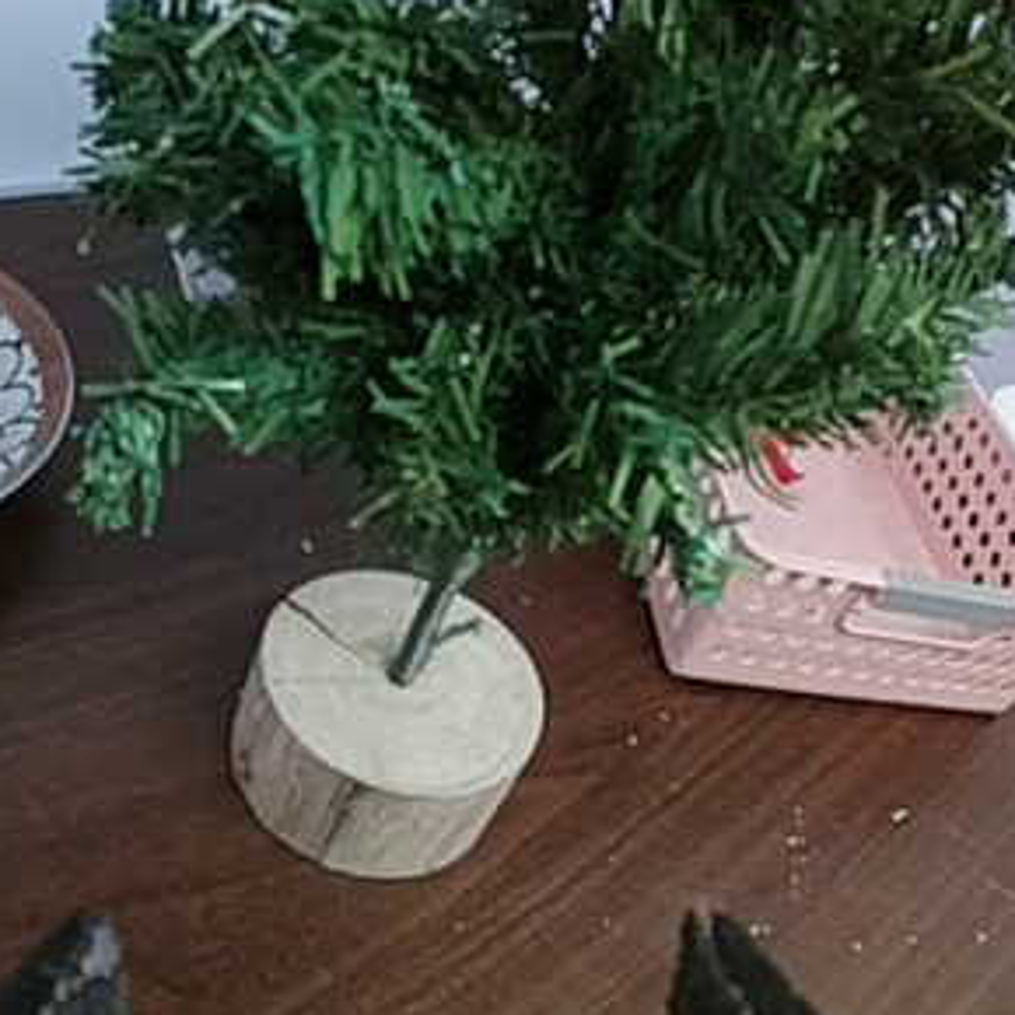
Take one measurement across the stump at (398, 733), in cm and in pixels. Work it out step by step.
True size ≈ 8.7 cm
Endpoints: (250, 672), (512, 780)
Size in the image = √((512 - 250)² + (780 - 672)²) = 283 px
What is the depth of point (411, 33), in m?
0.19
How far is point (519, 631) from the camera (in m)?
0.47
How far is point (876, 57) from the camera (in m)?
0.18
